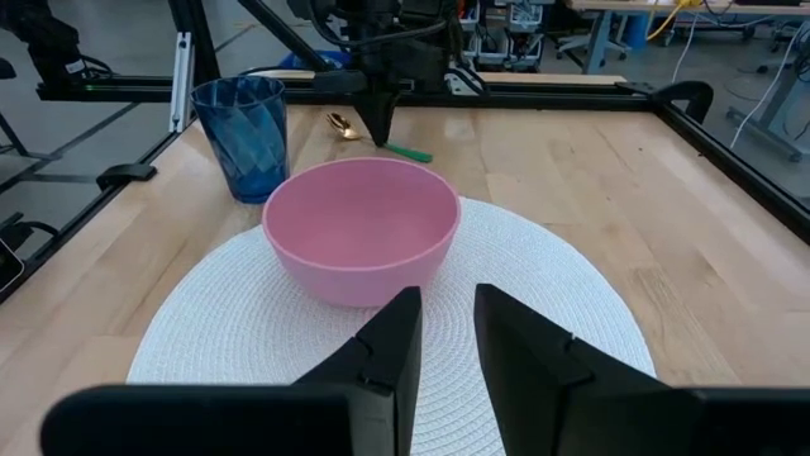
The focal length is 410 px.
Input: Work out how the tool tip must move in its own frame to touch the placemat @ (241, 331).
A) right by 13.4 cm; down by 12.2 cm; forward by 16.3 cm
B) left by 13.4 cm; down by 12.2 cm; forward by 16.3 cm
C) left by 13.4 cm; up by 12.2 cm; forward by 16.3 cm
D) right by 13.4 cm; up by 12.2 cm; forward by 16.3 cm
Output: B)
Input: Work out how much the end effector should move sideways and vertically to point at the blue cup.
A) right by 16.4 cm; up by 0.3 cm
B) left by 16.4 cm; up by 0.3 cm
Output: B)
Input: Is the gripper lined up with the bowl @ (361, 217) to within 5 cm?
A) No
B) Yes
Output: A)
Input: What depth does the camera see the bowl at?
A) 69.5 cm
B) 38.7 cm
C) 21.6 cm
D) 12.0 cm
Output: B)
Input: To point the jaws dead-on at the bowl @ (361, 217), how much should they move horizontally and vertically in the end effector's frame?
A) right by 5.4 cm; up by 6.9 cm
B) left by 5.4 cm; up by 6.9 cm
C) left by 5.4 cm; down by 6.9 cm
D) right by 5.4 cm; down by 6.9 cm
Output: C)
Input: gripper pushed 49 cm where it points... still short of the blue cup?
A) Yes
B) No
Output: B)
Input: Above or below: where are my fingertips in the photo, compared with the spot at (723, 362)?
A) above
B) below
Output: A)
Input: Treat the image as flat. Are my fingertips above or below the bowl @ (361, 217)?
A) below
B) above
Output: A)
